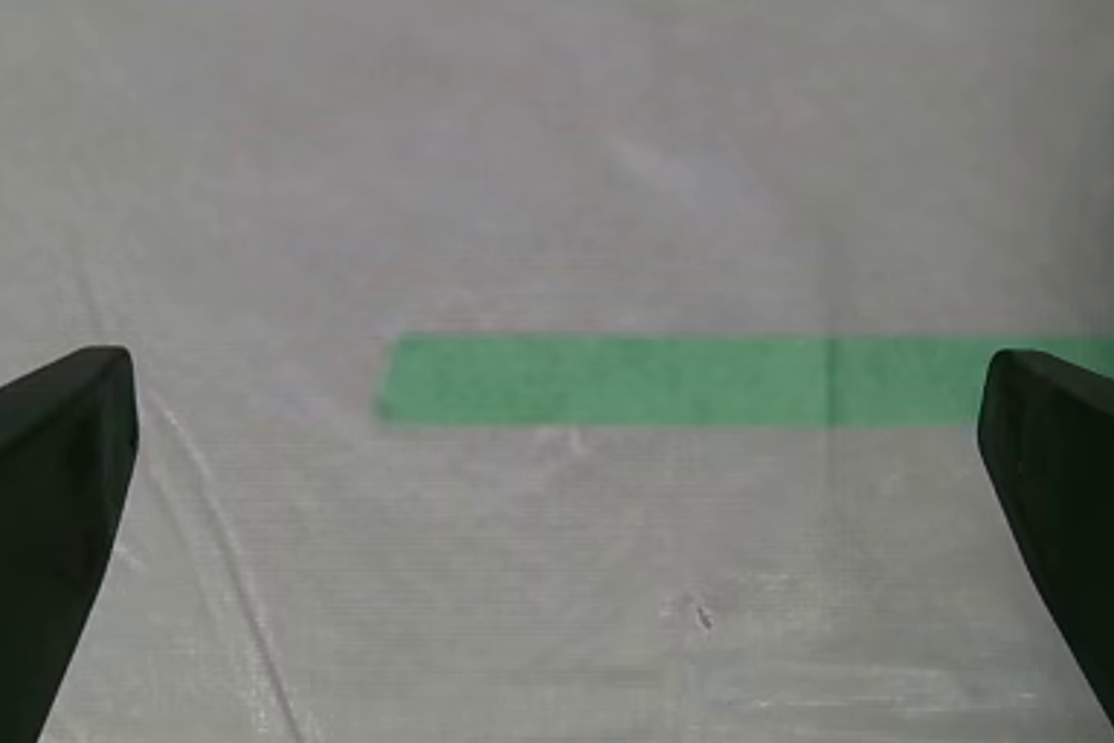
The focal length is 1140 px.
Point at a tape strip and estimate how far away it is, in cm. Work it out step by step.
Pixel: (642, 381)
Edge pixels: (784, 338), (784, 425)
Size in the image = 425 - 338 = 87 px
True size ≈ 1.9 cm
Distance from the camera = focal length · true size / size in the image = 1140 · 1.9 / 87 = 24.9 cm
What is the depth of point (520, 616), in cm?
24.0
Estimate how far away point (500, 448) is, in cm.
24.1
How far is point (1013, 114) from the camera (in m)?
0.243
